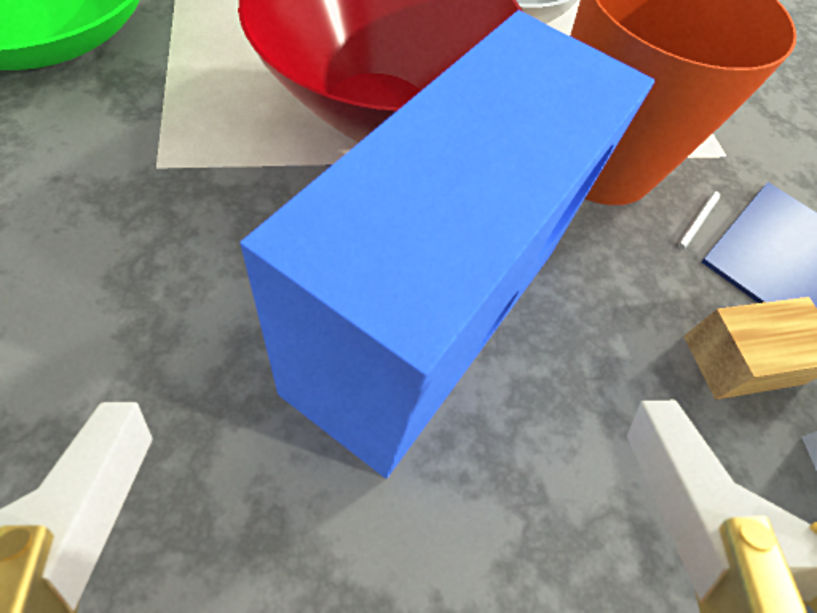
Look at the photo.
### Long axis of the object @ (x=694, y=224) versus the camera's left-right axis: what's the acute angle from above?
51 degrees.

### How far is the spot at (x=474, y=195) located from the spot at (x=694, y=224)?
0.195 m.

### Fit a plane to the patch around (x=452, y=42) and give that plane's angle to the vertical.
37 degrees.

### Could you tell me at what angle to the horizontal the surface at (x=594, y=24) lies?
86 degrees.

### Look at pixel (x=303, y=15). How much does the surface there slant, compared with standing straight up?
36 degrees.

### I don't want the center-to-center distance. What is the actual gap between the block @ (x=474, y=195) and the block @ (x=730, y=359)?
0.072 m.

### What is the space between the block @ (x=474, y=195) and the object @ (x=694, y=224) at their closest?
0.071 m.

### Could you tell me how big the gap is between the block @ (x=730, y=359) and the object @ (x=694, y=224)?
0.047 m.

